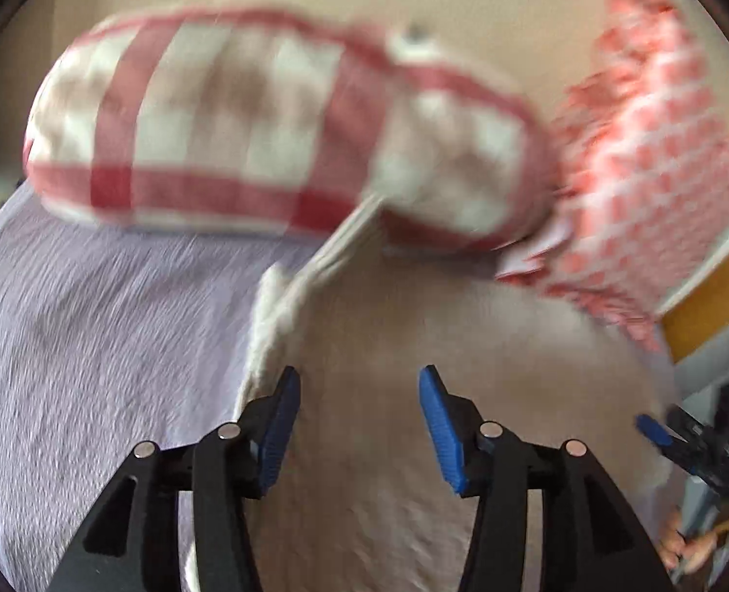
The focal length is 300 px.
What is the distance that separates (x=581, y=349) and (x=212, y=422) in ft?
1.06

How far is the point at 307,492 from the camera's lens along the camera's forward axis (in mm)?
113

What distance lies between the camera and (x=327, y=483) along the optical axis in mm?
119

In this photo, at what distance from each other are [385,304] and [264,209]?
3.71 inches

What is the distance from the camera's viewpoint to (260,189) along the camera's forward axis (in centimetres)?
14.2

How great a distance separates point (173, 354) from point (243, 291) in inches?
2.20

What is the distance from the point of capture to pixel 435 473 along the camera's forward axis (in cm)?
13.7

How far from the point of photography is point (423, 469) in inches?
5.38

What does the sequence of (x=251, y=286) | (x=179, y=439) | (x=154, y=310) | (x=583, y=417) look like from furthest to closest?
1. (x=583, y=417)
2. (x=251, y=286)
3. (x=154, y=310)
4. (x=179, y=439)

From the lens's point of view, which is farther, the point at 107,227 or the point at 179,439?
the point at 107,227

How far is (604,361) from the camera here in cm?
25.5

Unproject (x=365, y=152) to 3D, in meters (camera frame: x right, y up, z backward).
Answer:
(0.001, 0.075, -0.143)

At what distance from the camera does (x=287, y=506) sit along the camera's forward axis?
107 millimetres

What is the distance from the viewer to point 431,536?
0.11m

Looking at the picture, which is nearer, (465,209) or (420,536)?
(420,536)

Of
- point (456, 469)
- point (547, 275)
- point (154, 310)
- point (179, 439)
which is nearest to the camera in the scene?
point (456, 469)

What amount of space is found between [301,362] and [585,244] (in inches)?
10.52

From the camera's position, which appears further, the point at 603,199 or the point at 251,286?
the point at 603,199

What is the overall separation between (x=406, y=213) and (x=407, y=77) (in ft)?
0.29

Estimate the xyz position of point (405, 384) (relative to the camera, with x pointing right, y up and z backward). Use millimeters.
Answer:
(23, -50, -164)

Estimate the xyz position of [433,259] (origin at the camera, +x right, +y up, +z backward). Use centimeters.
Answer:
(5.5, 2.9, -23.4)

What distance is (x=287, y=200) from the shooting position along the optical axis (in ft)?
0.50

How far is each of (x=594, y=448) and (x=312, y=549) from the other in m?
0.24
